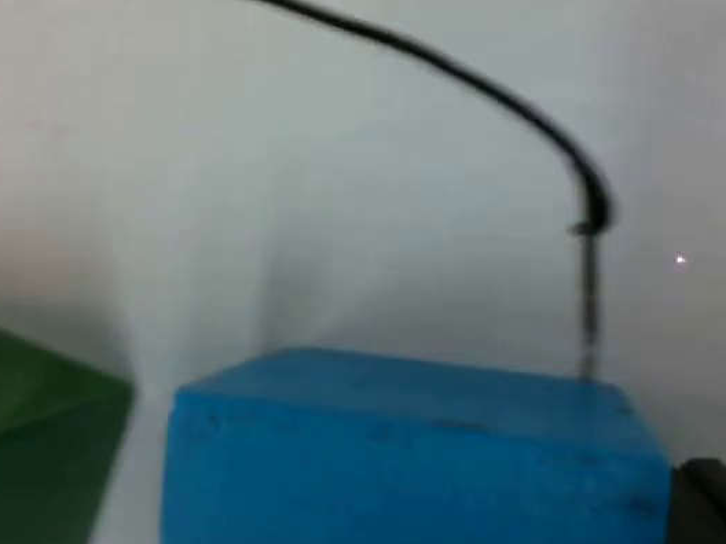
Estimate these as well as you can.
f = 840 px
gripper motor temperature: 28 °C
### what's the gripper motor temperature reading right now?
28 °c

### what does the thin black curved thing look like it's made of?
it looks like a wire or cable with a black plastic or rubber coating, though the blur makes it hard to be certain.

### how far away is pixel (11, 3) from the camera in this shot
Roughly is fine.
About 146 millimeters.

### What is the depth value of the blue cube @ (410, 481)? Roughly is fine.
92 millimeters from the camera.

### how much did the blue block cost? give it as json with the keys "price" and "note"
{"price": null, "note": "can't tell the price from a photo"}

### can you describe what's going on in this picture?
a blue block sits at the bottom of the view against a plain whitish background, with part of a green block at the left edge. a thin black wire-like thing curves down from the top toward the blue block, and something dark pokes in at the lower right. the whole picture is rather blurry.

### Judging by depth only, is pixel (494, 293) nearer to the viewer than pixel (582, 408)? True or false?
false

